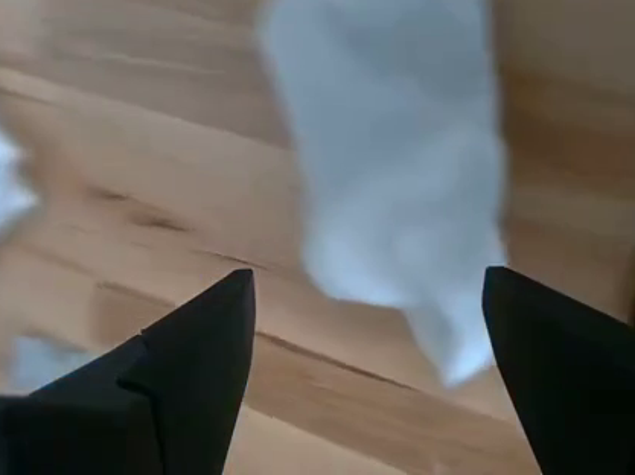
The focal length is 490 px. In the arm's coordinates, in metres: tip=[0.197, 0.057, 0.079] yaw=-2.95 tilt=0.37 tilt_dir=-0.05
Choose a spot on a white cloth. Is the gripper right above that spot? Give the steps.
White cloth: pixel (390, 142)
Going straight down, the gripper lands at: (435, 194)
Error right in the picture ≈ -0.019 m
Error up in the picture ≈ 0.019 m
Picture right, in the arm's axes = (cos(yaw), sin(yaw)) = (cos(-2.95), sin(-2.95)) = (-0.982, -0.190)
Picture up, in the arm's axes = (-sin(yaw), cos(yaw)) = (0.190, -0.982)
Move = error right × picture right + error up × picture up = -0.019 × (-0.982, -0.190) + 0.019 × (0.190, -0.982) = (0.022, -0.015) m
New position = tip + move = (0.197, 0.057) + (0.022, -0.015) = (0.219, 0.042) m
Distance to move = √(0.022² + (-0.015)²) = 0.027 m
Lined up (within 0.02 m)? 0.027 ≥ 0.02, so no
